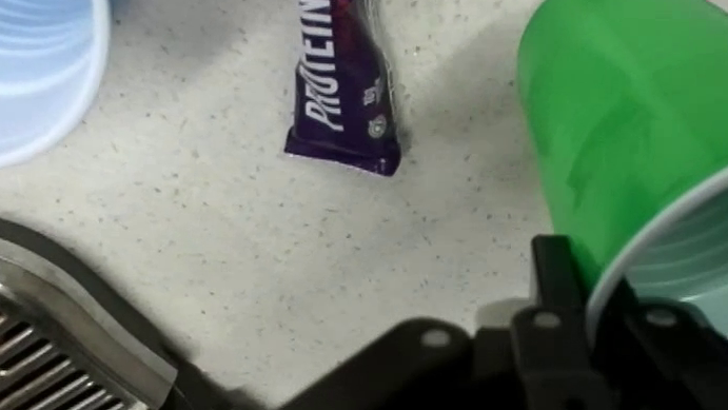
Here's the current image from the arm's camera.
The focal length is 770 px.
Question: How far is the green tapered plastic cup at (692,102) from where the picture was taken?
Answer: The green tapered plastic cup at (692,102) sits about 0.139 m away.

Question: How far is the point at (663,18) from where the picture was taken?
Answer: The point at (663,18) sits about 0.179 m away.

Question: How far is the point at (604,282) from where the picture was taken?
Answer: The point at (604,282) sits about 0.133 m away.

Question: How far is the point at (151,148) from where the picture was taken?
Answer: The point at (151,148) sits about 0.326 m away.

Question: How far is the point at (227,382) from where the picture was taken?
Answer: The point at (227,382) sits about 0.417 m away.

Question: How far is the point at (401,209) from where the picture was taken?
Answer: The point at (401,209) sits about 0.338 m away.

